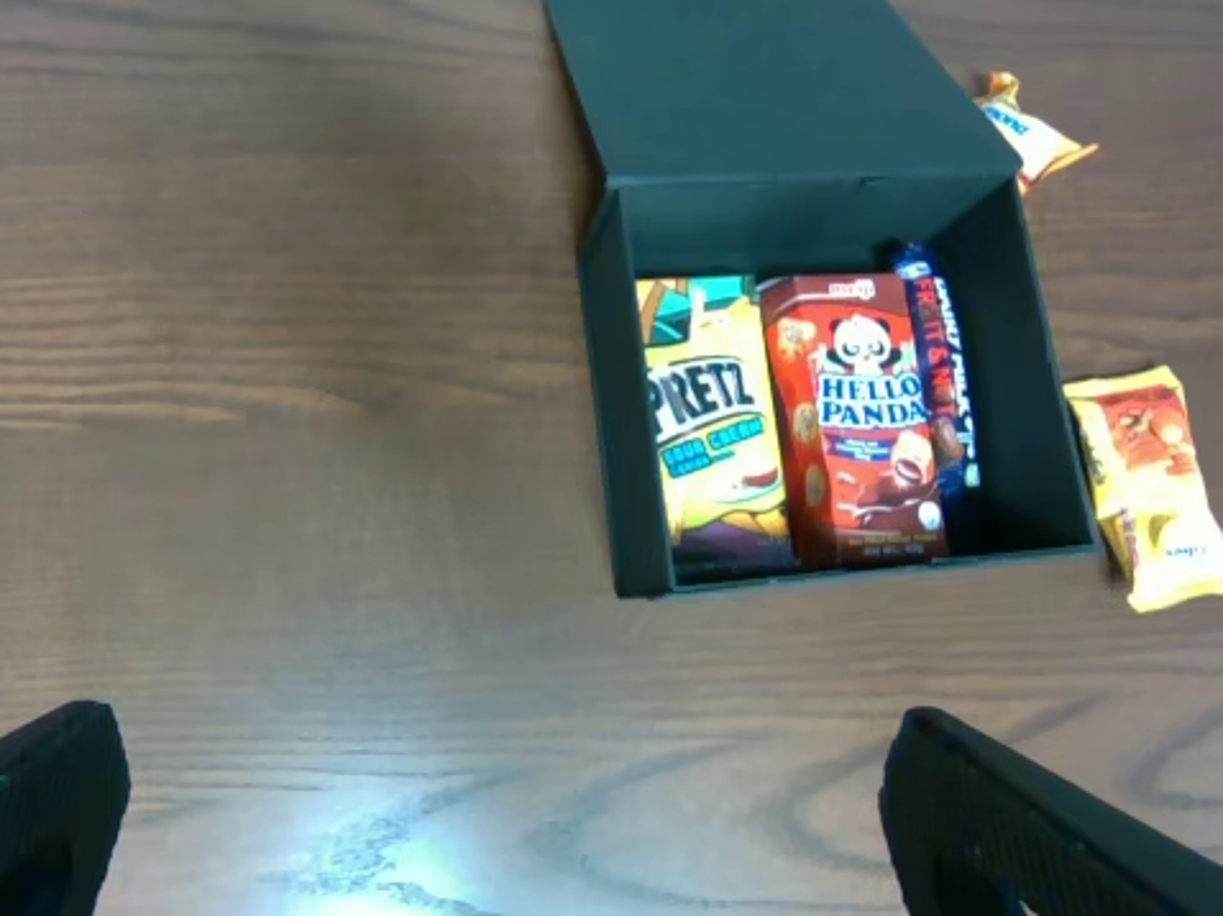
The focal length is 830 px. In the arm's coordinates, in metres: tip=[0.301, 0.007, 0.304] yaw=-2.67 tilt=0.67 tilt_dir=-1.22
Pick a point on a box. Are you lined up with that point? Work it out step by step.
Box: at (794, 144)
Where the gripper would land if lowered straight down: (430, 660)
Gap right in the image ≈ 0.163 m
Gap up in the image ≈ 0.239 m
Image right, in the arm's axes = (cos(yaw), sin(yaw)) = (cos(-2.67), sin(-2.67)) = (-0.891, -0.454)
Image up, in the arm's axes = (-sin(yaw), cos(yaw)) = (0.454, -0.891)
Move = gap right * image right + gap up * image up = 0.163 * (-0.891, -0.454) + 0.239 * (0.454, -0.891) = (-0.037, -0.287) m
Goal = tip + move = (0.301, 0.007) + (-0.037, -0.287) = (0.264, -0.280) m
Distance to move = sqrt((-0.037)^2 + (-0.287)^2) = 0.289 m
Lined up (within 0.02 m)? 0.289 >= 0.02, so no
